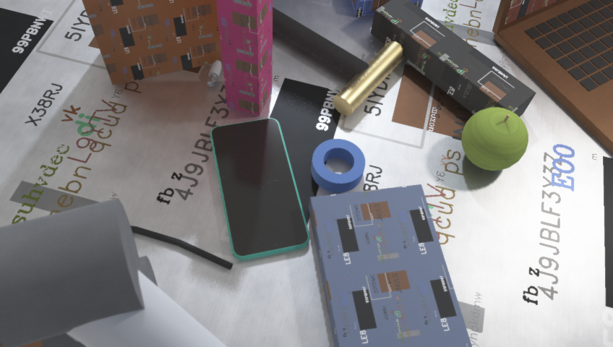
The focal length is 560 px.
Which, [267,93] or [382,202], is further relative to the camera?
[267,93]

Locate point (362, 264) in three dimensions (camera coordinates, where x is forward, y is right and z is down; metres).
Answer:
(0.510, 0.051, 0.083)

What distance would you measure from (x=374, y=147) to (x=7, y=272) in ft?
1.40

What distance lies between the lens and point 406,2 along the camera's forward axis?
678mm

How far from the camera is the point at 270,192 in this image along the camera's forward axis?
1.850ft

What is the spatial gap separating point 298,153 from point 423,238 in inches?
6.38

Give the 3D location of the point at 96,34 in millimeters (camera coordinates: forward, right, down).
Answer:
(569, -214, -142)

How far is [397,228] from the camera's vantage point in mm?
532

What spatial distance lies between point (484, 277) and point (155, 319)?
35.9cm

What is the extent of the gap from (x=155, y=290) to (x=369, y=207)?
0.955ft

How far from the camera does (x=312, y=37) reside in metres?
0.66

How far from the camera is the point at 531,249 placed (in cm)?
55.6

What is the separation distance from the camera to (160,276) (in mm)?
520

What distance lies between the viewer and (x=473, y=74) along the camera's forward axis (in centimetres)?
62.3

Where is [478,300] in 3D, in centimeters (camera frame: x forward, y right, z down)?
(52.5, 16.1, 11.9)

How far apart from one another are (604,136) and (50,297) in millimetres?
591

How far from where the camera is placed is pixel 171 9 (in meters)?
0.57

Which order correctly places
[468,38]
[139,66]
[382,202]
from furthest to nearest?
[468,38] → [139,66] → [382,202]

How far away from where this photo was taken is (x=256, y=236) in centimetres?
53.8

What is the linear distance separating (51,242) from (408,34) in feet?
1.64

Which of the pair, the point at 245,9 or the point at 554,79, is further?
the point at 554,79

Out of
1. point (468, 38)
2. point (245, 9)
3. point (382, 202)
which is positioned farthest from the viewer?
point (468, 38)
